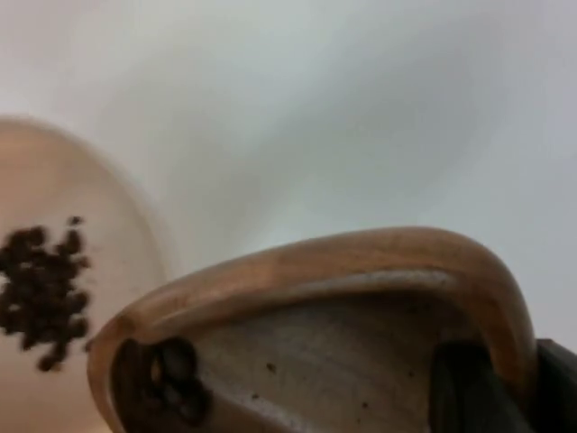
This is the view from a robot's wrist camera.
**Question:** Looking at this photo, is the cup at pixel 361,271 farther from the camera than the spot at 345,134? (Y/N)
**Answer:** N

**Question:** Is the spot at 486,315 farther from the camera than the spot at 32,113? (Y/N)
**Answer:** N

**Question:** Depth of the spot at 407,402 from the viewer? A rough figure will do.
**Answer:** Roughly 0.12 metres

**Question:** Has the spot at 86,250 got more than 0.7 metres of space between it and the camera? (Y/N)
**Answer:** N

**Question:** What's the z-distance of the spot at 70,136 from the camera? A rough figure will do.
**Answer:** Roughly 0.34 metres

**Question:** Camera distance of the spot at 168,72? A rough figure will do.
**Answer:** Roughly 0.34 metres

